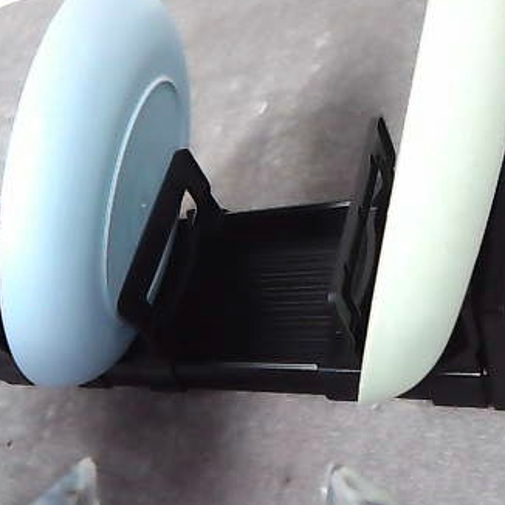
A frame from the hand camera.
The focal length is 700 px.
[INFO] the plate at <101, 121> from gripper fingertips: 18 centimetres
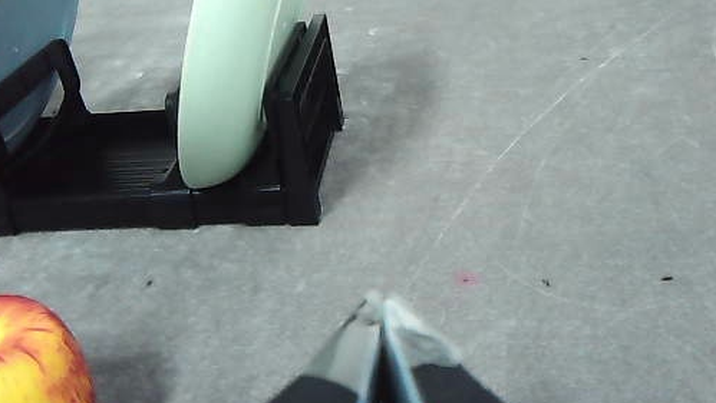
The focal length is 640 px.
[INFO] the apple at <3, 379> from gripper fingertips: 14 centimetres
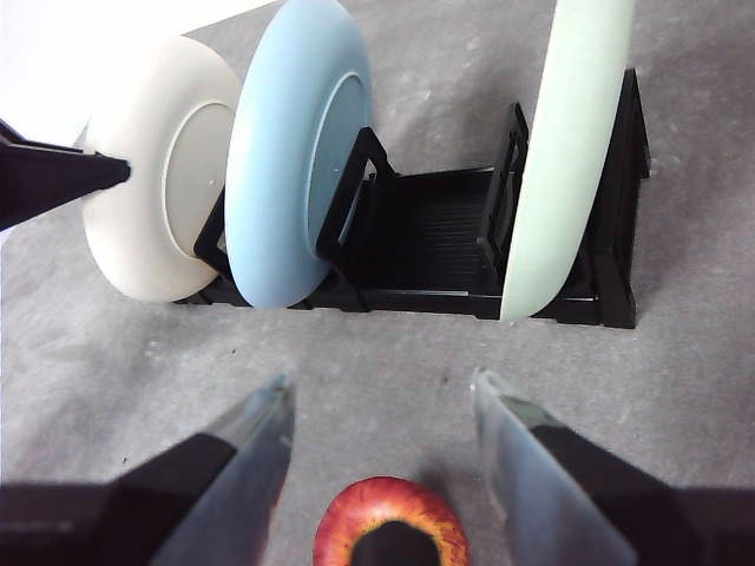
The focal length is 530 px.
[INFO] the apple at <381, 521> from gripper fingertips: 14 centimetres
